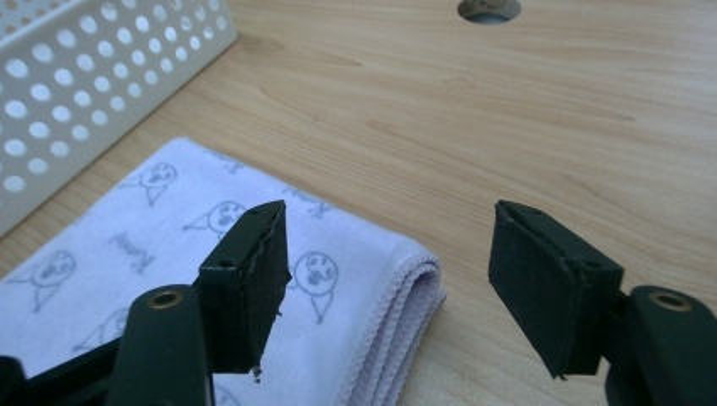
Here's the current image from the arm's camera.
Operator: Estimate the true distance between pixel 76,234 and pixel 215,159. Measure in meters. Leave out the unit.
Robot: 0.071
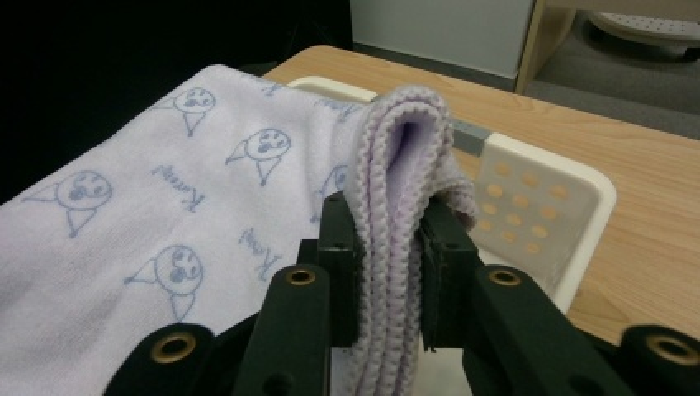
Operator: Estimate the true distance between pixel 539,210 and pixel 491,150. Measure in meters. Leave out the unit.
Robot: 0.041
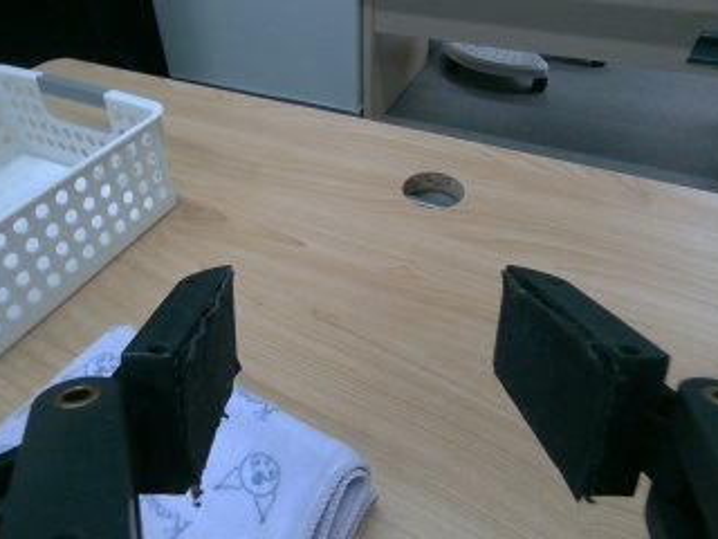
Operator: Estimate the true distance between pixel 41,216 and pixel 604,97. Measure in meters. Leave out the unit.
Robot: 1.825
